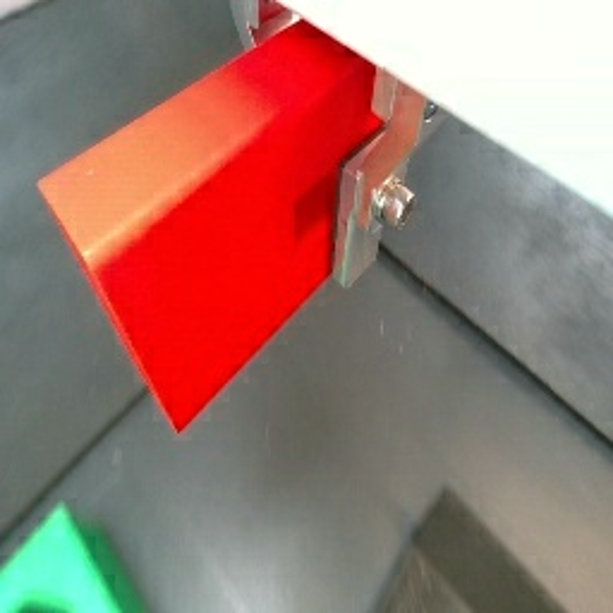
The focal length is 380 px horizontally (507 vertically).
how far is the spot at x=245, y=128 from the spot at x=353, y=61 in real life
That's roughly 3.6 cm.

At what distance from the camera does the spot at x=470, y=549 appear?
That's 23.5 cm.

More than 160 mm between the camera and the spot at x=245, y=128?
No

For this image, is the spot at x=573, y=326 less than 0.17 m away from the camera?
No

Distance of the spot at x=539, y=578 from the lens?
Maybe 25.2 cm.

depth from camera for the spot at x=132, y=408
Close to 30.4 cm.

